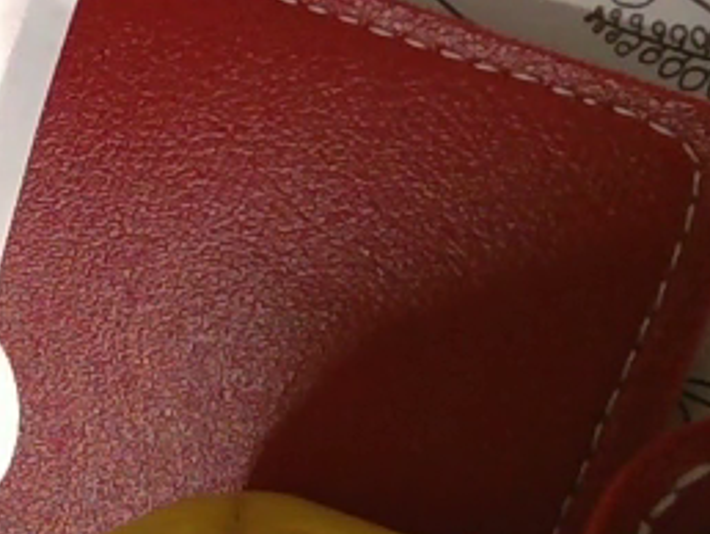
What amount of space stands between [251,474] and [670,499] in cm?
3.4

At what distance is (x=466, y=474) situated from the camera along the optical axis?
89mm

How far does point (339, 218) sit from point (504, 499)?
0.083ft

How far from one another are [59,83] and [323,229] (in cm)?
2.8

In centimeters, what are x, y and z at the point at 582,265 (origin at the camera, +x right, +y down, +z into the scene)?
(1.7, 0.0, 8.3)

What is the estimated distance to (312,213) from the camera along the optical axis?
0.291ft

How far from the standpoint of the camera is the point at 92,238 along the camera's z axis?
95 mm

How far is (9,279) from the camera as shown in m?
0.099

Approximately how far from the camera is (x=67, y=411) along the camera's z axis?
0.099m

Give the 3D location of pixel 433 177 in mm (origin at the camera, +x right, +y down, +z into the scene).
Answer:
(6, -7, 85)

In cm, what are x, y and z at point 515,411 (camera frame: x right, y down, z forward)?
(1.2, 1.1, 8.7)

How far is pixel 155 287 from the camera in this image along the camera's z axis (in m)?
0.094

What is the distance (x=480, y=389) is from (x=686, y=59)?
0.098 feet

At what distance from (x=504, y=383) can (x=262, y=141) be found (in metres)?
0.027

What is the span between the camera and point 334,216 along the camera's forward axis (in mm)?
88

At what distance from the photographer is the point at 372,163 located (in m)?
0.087

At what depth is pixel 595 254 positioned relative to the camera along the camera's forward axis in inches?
3.27

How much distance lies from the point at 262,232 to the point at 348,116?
0.040 ft
